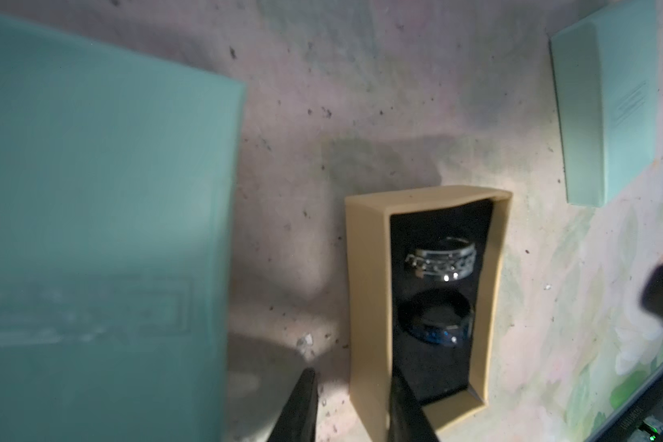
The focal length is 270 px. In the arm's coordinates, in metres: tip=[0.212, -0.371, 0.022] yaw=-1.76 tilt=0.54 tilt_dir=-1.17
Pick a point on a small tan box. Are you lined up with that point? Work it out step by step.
Small tan box: at (368, 292)
Going straight down, the gripper lands at: (350, 371)
Error right in the picture ≈ 0.003 m
Error up in the picture ≈ 0.029 m
Picture right, in the arm's axes = (cos(yaw), sin(yaw)) = (cos(-1.76), sin(-1.76)) = (-0.188, -0.982)
Picture up, in the arm's axes = (-sin(yaw), cos(yaw)) = (0.982, -0.188)
Move = error right * picture right + error up * picture up = 0.003 * (-0.188, -0.982) + 0.029 * (0.982, -0.188) = (0.028, -0.008) m
Target = tip + move = (0.212, -0.371) + (0.028, -0.008) = (0.240, -0.379) m
Distance to move = sqrt(0.028^2 + (-0.008)^2) = 0.029 m
Lined up (within 0.02 m)? 0.029 >= 0.02, so no
